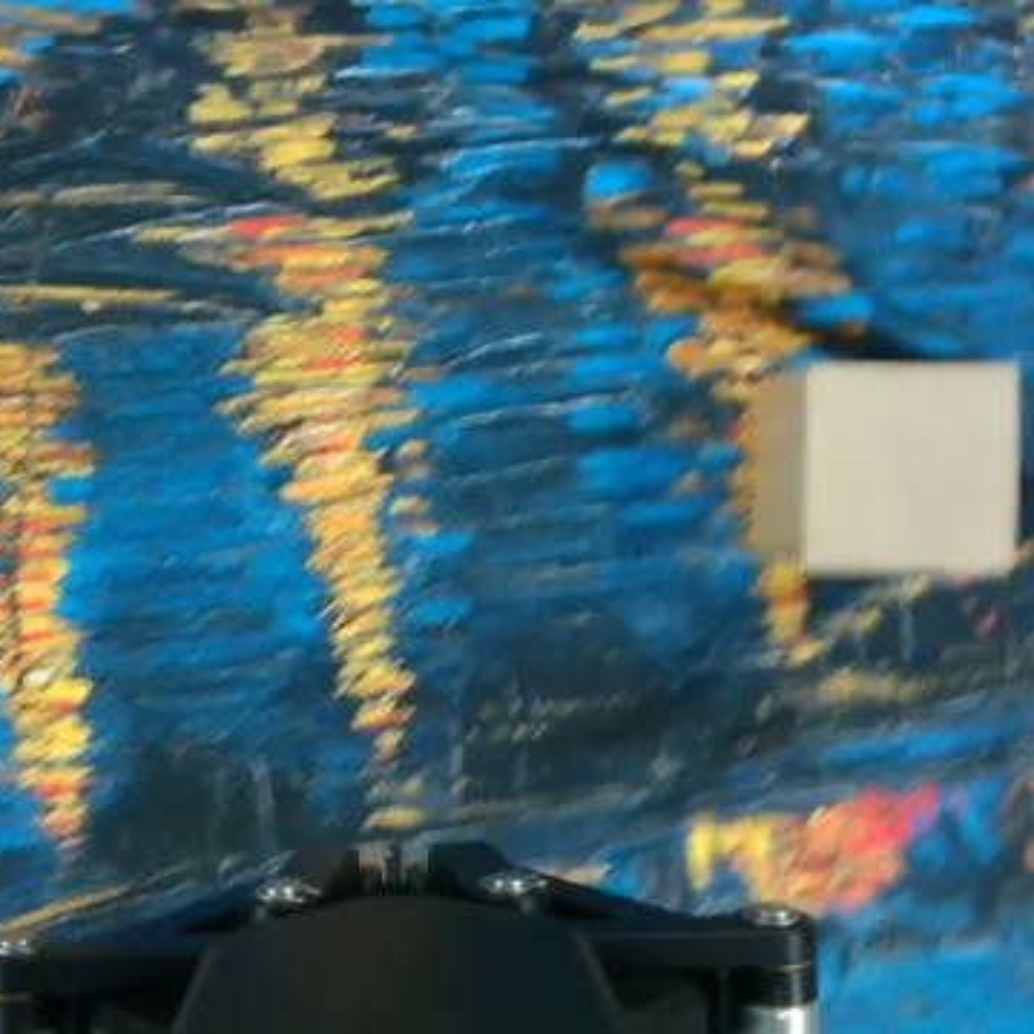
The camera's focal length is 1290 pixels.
Q1. What's the minimum gripper opening that fits around the block at (888, 435)? In centimetres, please.
A1. ~7.7 cm

